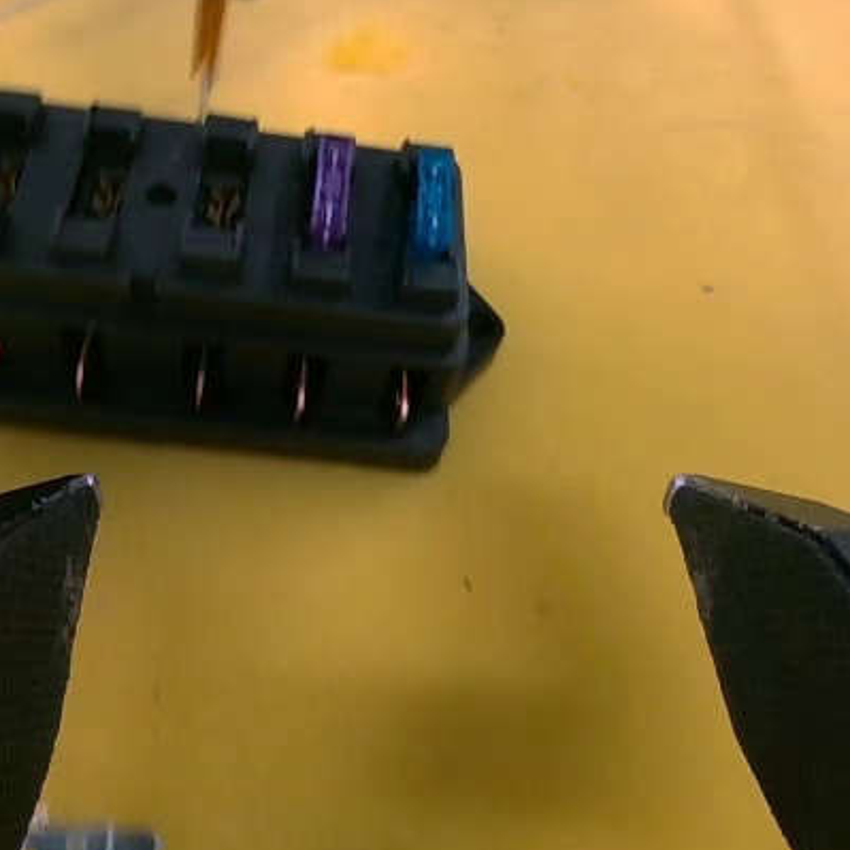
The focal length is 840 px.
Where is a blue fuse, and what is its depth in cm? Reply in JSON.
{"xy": [431, 192], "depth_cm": 12.9}
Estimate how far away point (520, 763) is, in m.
0.106
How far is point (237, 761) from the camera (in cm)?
10.8
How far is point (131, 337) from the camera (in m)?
0.126
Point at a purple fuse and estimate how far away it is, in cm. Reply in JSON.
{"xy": [331, 188], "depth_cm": 12.6}
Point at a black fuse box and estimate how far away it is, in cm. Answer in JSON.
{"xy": [158, 280], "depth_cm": 12.0}
